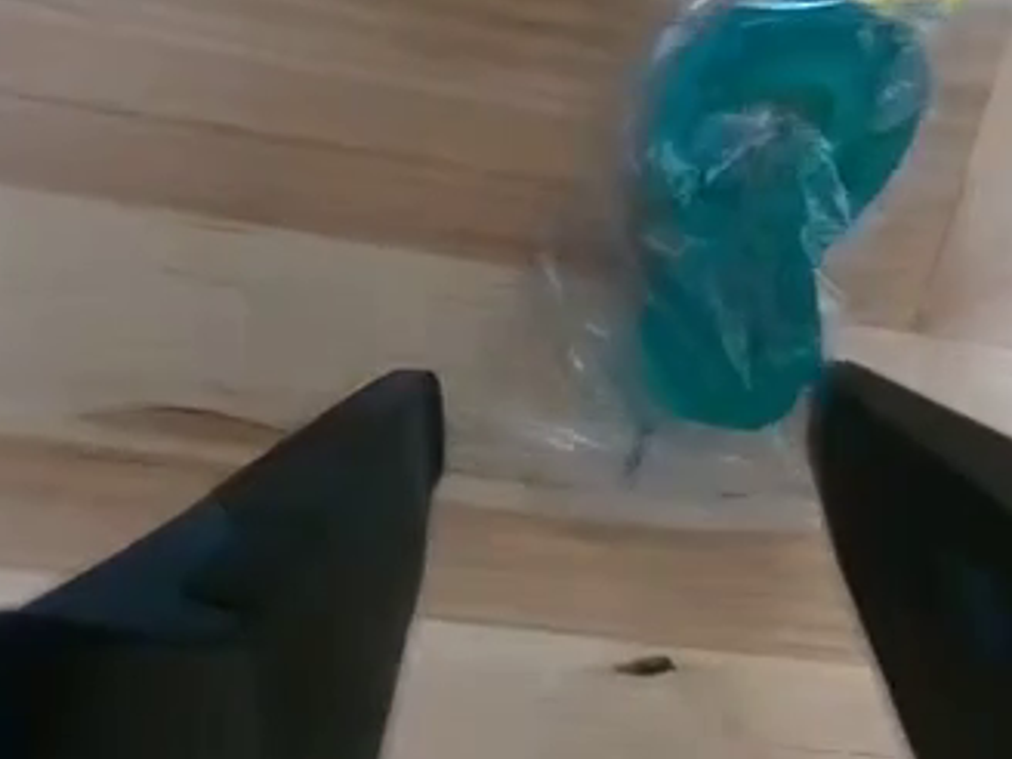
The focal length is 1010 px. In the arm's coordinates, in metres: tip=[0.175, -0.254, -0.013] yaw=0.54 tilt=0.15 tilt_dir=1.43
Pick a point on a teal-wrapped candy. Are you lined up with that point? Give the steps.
Teal-wrapped candy: pixel (751, 217)
Going straight down, the gripper lands at: (642, 405)
Offset right in the image ~ 0.009 m
Offset up in the image ~ 0.023 m
Image right, in the arm's axes = (cos(yaw), sin(yaw)) = (cos(0.54), sin(0.54)) = (0.858, 0.514)
Image up, in the arm's axes = (-sin(yaw), cos(yaw)) = (-0.514, 0.858)
Move = offset right * image right + offset up * image up = 0.009 * (0.858, 0.514) + 0.023 * (-0.514, 0.858) = (-0.004, 0.024) m
Target = tip + move = (0.175, -0.254) + (-0.004, 0.024) = (0.171, -0.230) m
Distance to move = sqrt((-0.004)**2 + 0.024**2) = 0.024 m
Lined up (within 0.02 m)? 0.024 >= 0.02, so no
